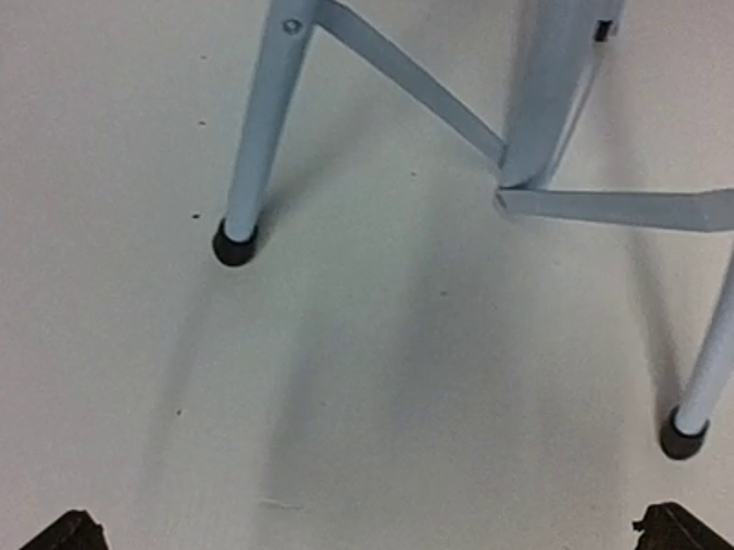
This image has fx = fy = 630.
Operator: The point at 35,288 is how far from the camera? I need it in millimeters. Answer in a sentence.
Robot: From the viewpoint of this photo, the point at 35,288 is 296 millimetres away.
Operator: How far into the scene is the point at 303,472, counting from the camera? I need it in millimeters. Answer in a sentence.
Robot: From the look of it, the point at 303,472 is 258 millimetres from the camera.
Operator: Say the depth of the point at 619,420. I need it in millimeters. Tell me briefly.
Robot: The camera depth at the point at 619,420 is 254 millimetres.
